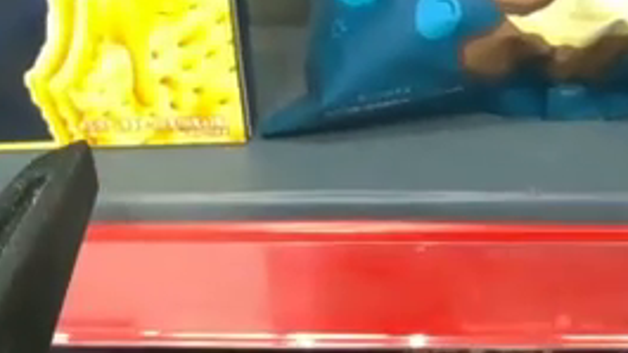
Query: How much more remote from the camera is the point at (555, 299) than the point at (5, 214)?
Result: 15.3 centimeters.
Query: How far is the point at (619, 276) from me, looking through this camera?
Result: 25.4 centimeters.
Query: Tell me the distance from the viewpoint to the point at (171, 200).
Result: 26.5 centimeters.
